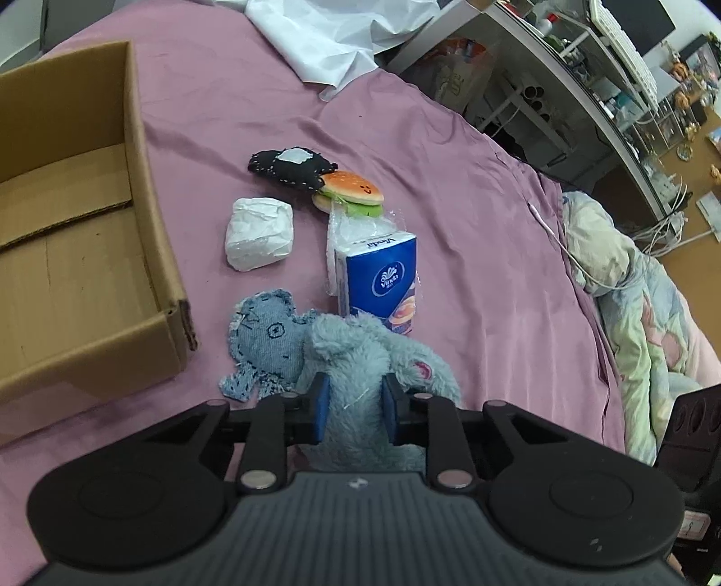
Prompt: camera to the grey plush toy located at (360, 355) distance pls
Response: around 0.152 metres

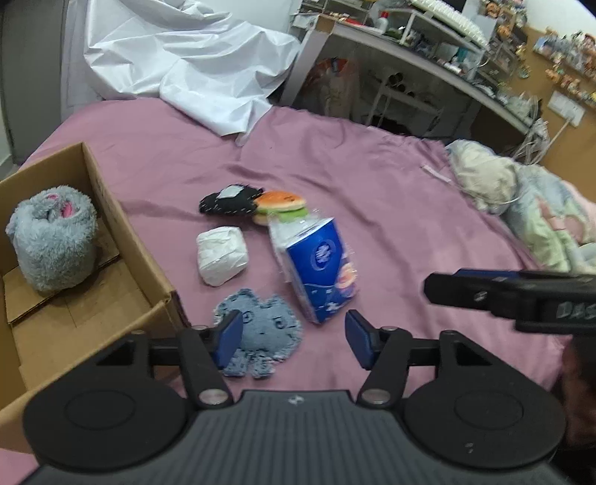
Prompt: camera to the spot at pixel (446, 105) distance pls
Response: around 1.019 metres

